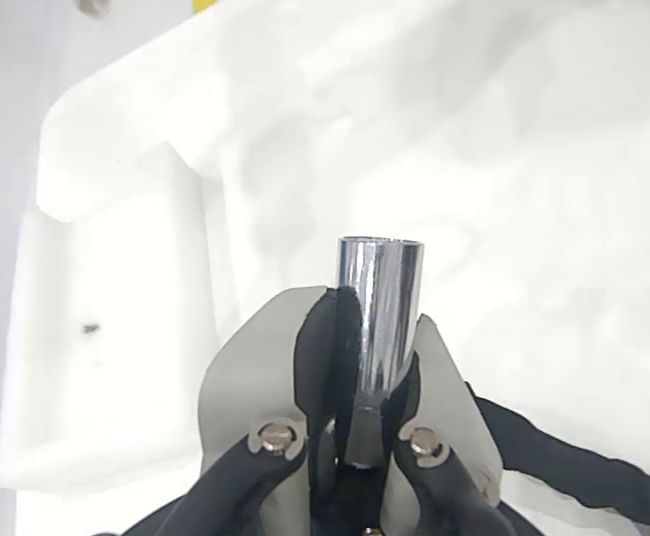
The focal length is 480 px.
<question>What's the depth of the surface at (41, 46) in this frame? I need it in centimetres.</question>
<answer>231.6 cm</answer>
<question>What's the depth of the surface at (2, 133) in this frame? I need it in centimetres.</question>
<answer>204.9 cm</answer>
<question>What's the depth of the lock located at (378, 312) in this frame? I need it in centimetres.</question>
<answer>9.7 cm</answer>
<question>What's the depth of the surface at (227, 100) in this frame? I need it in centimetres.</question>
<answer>49.7 cm</answer>
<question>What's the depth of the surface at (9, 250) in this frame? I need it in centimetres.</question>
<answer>162.4 cm</answer>
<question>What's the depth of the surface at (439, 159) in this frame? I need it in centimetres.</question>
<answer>37.1 cm</answer>
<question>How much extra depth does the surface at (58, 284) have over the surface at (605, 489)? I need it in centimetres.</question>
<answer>20.1 cm</answer>
